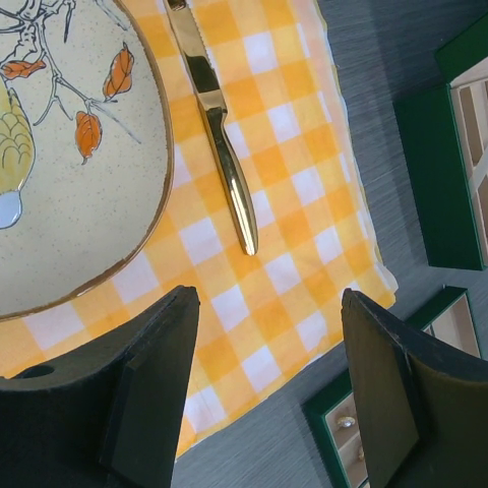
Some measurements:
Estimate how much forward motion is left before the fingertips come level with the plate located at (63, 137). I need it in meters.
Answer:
around 0.105 meters
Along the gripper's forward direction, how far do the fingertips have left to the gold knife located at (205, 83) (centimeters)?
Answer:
around 17.5 centimeters
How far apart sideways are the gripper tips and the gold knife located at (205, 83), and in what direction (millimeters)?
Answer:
44 millimeters left
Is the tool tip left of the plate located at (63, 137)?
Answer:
no
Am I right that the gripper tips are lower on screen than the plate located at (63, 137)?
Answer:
yes
